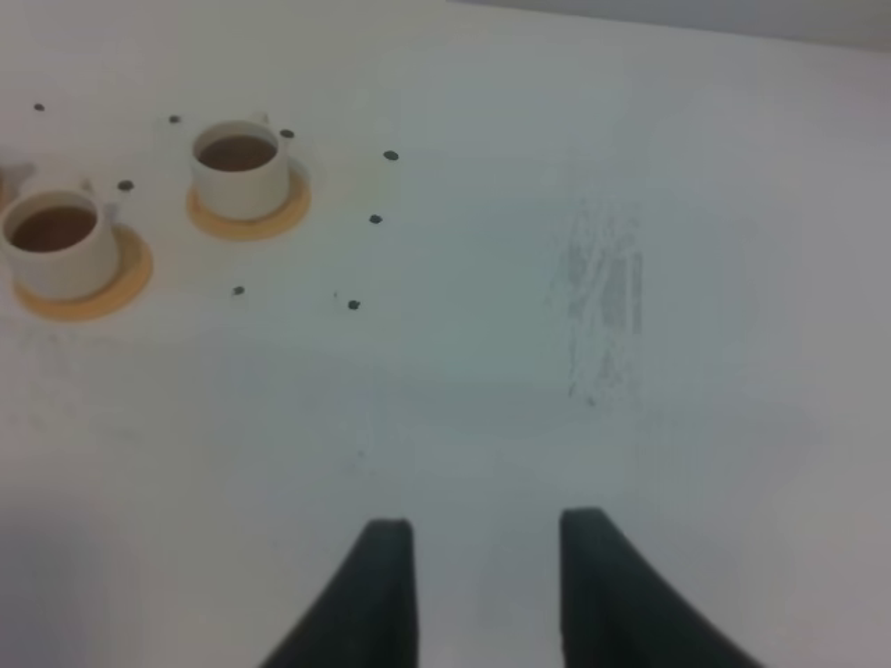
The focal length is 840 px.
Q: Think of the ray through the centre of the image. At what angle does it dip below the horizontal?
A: 50 degrees
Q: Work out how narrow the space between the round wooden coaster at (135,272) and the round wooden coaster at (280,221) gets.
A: 3.0 cm
